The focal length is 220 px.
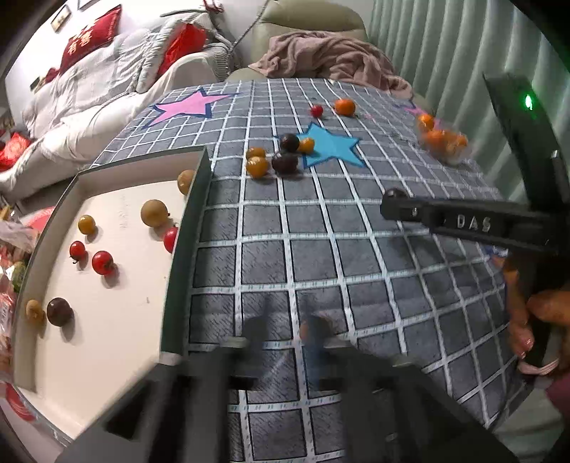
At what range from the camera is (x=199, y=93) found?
41.9cm

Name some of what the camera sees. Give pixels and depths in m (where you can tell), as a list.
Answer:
- green-walled white tray [185, 249]: 0.150 m
- dark plum [59, 312]

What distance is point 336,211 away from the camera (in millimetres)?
204

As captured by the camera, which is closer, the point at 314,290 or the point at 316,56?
the point at 314,290

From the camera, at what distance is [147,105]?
27.16 inches

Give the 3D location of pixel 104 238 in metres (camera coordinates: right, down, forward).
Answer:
(-0.187, -0.005, 0.167)

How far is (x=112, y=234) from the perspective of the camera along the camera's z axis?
0.170 metres

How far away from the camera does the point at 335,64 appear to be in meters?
0.699

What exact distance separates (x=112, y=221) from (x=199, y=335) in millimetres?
162

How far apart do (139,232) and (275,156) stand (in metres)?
0.159

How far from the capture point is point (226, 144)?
0.870 feet

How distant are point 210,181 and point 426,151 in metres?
0.354

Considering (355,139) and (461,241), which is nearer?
(461,241)

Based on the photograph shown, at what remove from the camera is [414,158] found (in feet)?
0.928

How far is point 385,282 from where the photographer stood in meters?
0.163

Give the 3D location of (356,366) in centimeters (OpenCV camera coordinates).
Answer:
(2.5, 4.5, 6.8)

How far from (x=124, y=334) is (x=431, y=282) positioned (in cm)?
25.7

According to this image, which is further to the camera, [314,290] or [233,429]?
[314,290]
